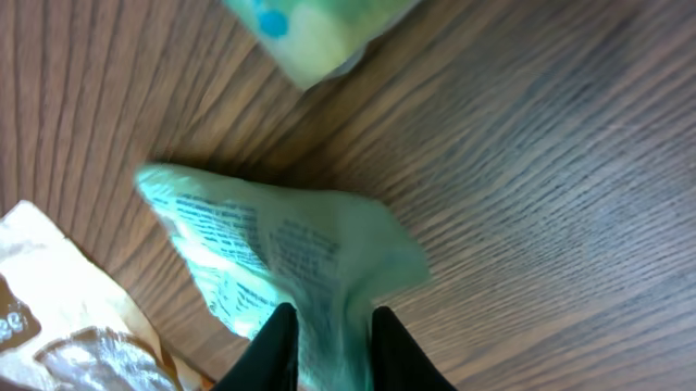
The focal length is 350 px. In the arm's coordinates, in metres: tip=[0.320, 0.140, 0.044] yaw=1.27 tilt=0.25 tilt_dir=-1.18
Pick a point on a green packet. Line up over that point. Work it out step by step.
Green packet: pixel (255, 237)
Going straight down, the gripper lands at: (368, 224)
Gap right in the picture ≈ -0.035 m
Gap up in the picture ≈ 0.005 m (measured parallel to the ground, though from here the point appears below the landing spot)
Picture right, in the arm's axes = (cos(yaw), sin(yaw)) = (cos(1.27), sin(1.27)) = (0.296, 0.955)
Picture up, in the arm's axes = (-sin(yaw), cos(yaw)) = (-0.955, 0.296)
Move = gap right × picture right + gap up × picture up = -0.035 × (0.296, 0.955) + 0.005 × (-0.955, 0.296) = (-0.015, -0.032) m
Target = tip + move = (0.320, 0.140) + (-0.015, -0.032) = (0.305, 0.108) m
Distance to move = √((-0.015)² + (-0.032)²) = 0.035 m
Already lined up (within 0.02 m)? 0.035 ≥ 0.02, so no
